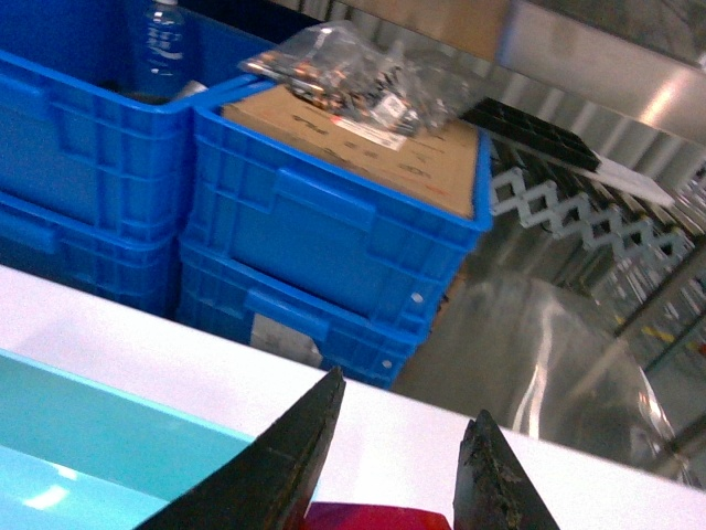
> What distance separates point (366, 377) from point (437, 144)? Give it in inches. Return JSON.
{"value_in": 13.2}
> Is point (175, 169) further back in the scene than point (145, 422)? Return JSON.
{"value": true}
> How far back from the lens is point (230, 221)? Give it in inches. Return JSON.
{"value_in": 18.4}
> Could you check which is nearer to the camera, point (437, 144) or point (388, 301)? Return JSON.
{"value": "point (388, 301)"}
> How far away does point (130, 189) sit from the point where this was shot? Give it in inches. Return JSON.
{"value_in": 16.9}
> Give me the depth of point (366, 377). Give it in inches. Return JSON.
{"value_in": 21.5}
> For the log: distance between point (130, 189) and point (145, 422)? Give it in inches. Return JSON.
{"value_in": 9.8}
